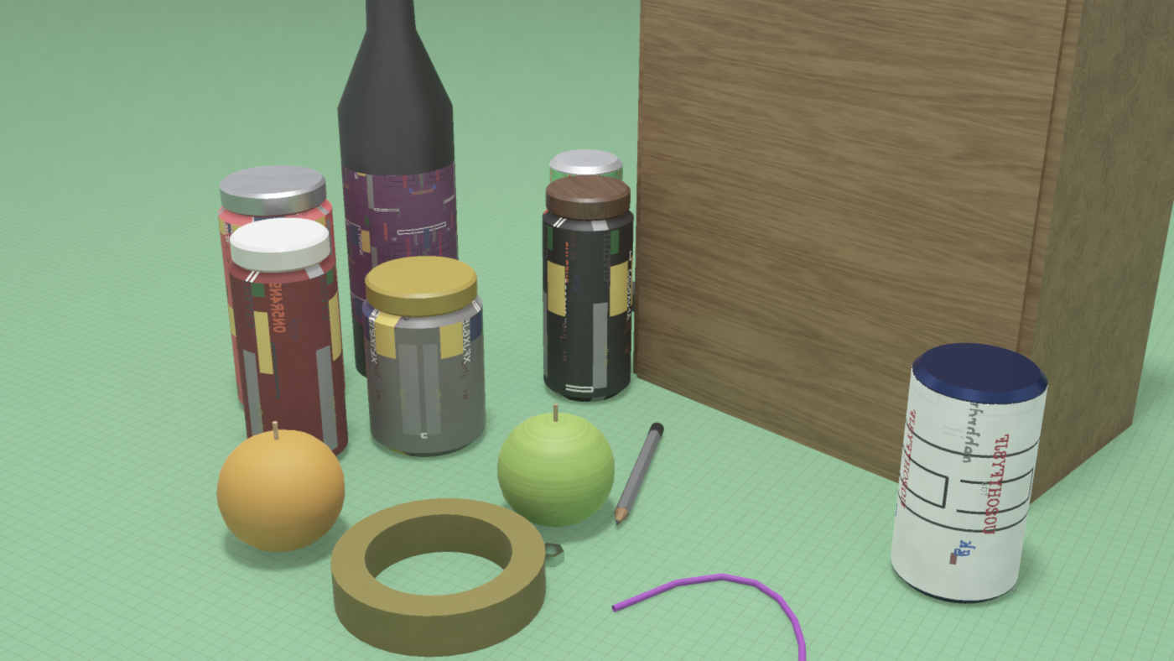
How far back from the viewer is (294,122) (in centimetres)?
157.6

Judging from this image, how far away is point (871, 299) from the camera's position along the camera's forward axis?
2.578ft

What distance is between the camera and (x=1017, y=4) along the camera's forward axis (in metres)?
0.672

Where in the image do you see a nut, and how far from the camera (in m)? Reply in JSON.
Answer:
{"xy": [553, 554], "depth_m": 0.725}

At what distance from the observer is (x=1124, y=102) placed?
0.724m

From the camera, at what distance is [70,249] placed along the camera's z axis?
1178mm

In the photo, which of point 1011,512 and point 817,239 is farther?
point 817,239

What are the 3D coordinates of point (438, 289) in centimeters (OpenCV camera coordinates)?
(-8.8, -2.4, 80.0)

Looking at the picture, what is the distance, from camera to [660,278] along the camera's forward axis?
2.955 feet

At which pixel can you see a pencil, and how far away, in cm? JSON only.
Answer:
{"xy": [638, 472], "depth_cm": 80.5}

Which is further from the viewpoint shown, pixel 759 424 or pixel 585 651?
pixel 759 424

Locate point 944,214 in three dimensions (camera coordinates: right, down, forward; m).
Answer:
(0.195, -0.063, 0.735)

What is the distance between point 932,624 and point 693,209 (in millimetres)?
308

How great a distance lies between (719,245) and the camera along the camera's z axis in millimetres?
856

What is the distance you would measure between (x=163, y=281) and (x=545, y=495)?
51.5cm

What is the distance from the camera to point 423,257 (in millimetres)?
849

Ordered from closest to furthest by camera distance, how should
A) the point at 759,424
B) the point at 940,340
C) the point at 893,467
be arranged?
1. the point at 940,340
2. the point at 893,467
3. the point at 759,424

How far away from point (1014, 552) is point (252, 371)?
437mm

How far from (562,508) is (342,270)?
18.35 inches
